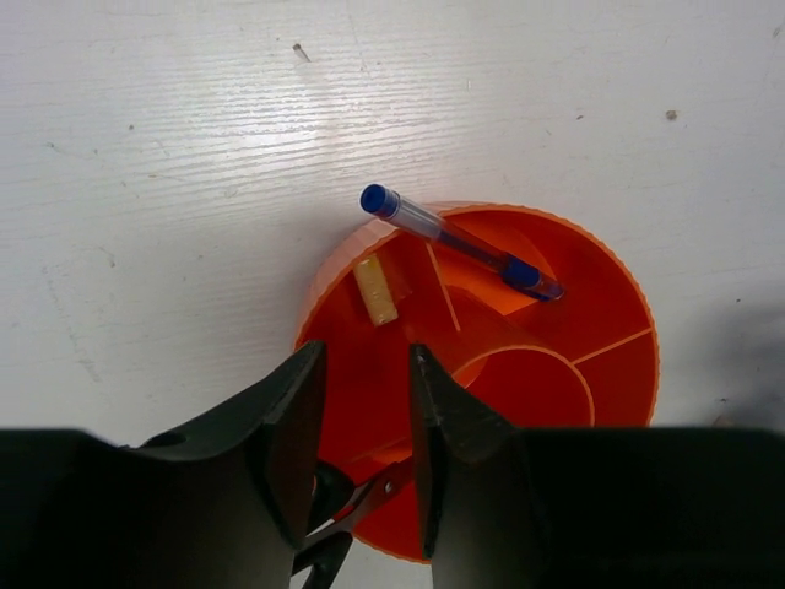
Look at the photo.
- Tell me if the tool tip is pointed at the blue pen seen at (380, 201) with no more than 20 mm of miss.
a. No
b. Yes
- a. No
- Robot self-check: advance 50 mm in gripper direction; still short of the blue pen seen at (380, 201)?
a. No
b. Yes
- a. No
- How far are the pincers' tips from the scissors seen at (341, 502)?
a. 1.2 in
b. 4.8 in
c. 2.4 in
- c. 2.4 in
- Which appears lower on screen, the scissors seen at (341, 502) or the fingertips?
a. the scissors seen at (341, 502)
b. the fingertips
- a. the scissors seen at (341, 502)
